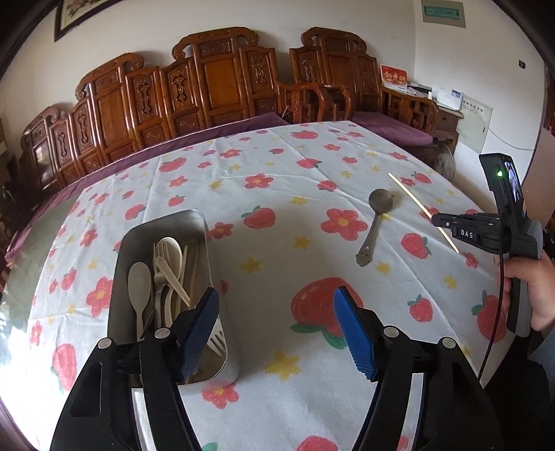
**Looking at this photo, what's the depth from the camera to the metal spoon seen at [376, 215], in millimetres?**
around 310 mm

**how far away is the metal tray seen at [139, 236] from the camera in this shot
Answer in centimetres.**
around 24.9 cm

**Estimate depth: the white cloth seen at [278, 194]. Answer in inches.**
around 14.4 in

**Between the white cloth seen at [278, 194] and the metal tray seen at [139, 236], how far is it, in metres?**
around 0.234 m

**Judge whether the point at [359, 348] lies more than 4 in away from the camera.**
no

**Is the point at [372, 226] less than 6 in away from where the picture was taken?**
no

